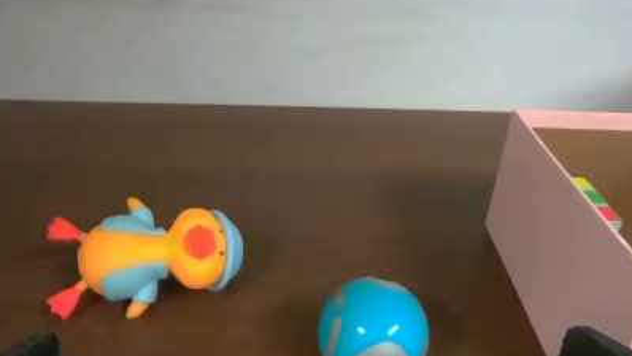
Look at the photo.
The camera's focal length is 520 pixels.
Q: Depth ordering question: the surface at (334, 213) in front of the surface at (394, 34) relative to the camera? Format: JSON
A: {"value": true}
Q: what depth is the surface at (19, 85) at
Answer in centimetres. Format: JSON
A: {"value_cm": 61.2}
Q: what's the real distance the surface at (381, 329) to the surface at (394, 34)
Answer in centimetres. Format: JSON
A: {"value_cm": 40.6}
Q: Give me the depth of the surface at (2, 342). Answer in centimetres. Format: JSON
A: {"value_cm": 30.6}
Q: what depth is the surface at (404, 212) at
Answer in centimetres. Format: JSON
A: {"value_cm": 43.7}
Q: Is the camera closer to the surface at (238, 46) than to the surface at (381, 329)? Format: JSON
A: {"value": false}
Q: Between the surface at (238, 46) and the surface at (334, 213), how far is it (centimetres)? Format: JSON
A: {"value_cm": 25.9}
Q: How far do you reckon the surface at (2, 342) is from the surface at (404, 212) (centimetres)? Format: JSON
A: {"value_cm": 30.1}
